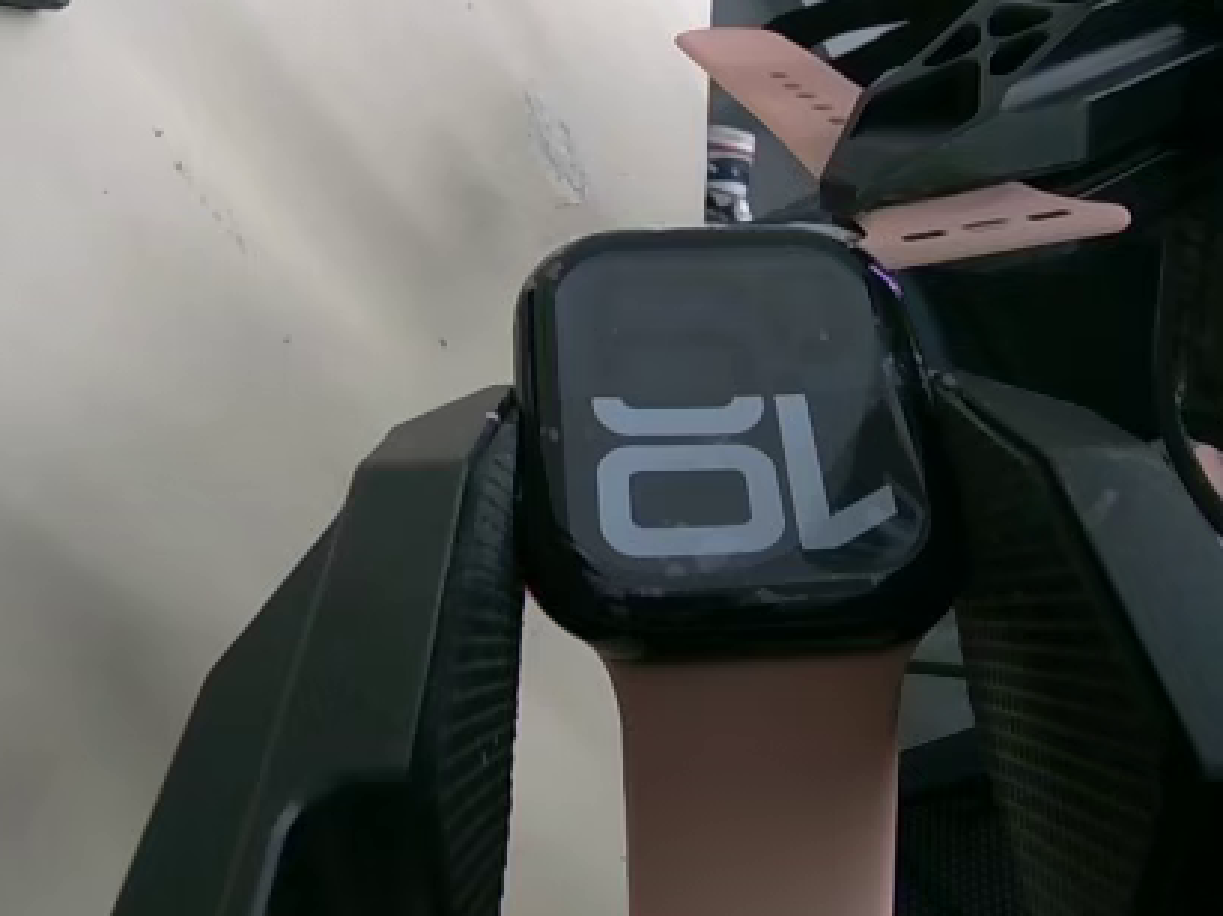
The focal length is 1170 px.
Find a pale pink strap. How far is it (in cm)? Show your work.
Location: (756, 765)
Edges: (629, 846), (894, 835)
Span in the image = sqrt((894 - 629)**2 + (846 - 835)**2) = 265 px
True span ~ 2.2 cm
Depth = focal length * true span / span in the image = 1170 * 2.2 / 265 = 9.7 cm
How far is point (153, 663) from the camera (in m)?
0.115
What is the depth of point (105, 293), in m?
0.126
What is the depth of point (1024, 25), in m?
0.142
